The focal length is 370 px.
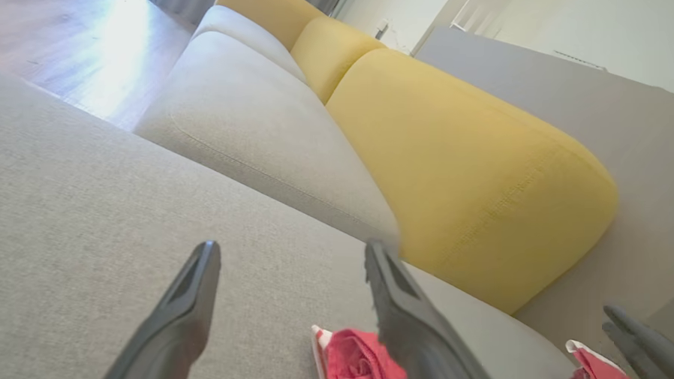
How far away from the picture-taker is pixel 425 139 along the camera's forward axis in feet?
3.189

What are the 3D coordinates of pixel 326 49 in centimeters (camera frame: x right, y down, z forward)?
(-6.3, -73.7, 201.1)

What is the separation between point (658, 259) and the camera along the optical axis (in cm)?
74.9

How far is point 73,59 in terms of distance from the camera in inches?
51.26

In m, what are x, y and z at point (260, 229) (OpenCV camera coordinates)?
(-0.078, 0.040, 0.365)

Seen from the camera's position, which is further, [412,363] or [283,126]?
[283,126]

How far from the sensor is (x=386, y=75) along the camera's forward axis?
52.08 inches

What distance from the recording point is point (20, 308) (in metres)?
0.162

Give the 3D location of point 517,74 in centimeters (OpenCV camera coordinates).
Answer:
(58.2, -37.2, 129.6)

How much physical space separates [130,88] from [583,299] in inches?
63.05

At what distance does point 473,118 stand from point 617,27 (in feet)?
3.017

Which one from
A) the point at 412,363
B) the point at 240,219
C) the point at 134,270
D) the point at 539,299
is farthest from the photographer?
the point at 539,299

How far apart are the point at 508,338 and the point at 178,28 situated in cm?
308.0

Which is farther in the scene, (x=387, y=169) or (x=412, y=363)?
(x=387, y=169)

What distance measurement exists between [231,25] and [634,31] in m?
1.595

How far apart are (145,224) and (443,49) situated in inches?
67.81

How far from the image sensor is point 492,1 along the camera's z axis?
1900 millimetres

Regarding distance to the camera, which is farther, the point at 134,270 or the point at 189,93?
the point at 189,93

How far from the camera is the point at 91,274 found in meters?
0.202

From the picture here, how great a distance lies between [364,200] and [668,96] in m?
0.718

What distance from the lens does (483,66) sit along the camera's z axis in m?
1.452

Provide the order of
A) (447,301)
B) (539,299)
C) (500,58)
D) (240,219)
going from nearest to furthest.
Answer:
1. (240,219)
2. (447,301)
3. (539,299)
4. (500,58)

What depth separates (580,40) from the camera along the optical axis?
1.490 meters
